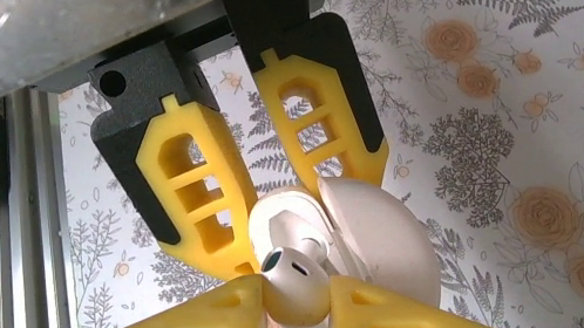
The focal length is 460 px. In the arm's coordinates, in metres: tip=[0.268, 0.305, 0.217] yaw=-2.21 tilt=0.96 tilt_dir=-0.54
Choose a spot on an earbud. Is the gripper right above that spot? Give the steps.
Earbud: pixel (296, 292)
Going straight down, the gripper lands at: (296, 299)
Offset right in the image ≈ 0.001 m
Offset up in the image ≈ 0.000 m
Image right, in the arm's axes = (cos(yaw), sin(yaw)) = (cos(-2.21), sin(-2.21)) = (-0.597, -0.803)
Image up, in the arm's axes = (-sin(yaw), cos(yaw)) = (0.803, -0.597)
Move = offset right × image right + offset up × image up = 0.001 × (-0.597, -0.803) + 0.000 × (0.803, -0.597) = (-0.001, -0.001) m
Target = tip + move = (0.268, 0.305) + (-0.001, -0.001) = (0.267, 0.304) m
Distance to move = √((-0.001)² + (-0.001)²) = 0.001 m
Lined up (within 0.02 m)? 0.001 < 0.02, so yes
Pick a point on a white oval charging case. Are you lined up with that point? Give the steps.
White oval charging case: pixel (361, 236)
Going straight down, the gripper lands at: (296, 299)
Offset right in the image ≈ 0.015 m
Offset up in the image ≈ 0.014 m
Image right, in the arm's axes = (cos(yaw), sin(yaw)) = (cos(-2.21), sin(-2.21)) = (-0.597, -0.803)
Image up, in the arm's axes = (-sin(yaw), cos(yaw)) = (0.803, -0.597)
Move = offset right × image right + offset up × image up = 0.015 × (-0.597, -0.803) + 0.014 × (0.803, -0.597) = (0.002, -0.020) m
Target = tip + move = (0.268, 0.305) + (0.002, -0.020) = (0.270, 0.285) m
Distance to move = √(0.002² + (-0.020)²) = 0.02010 m
Lined up (within 0.02 m)? 0.02010 ≥ 0.02, so no
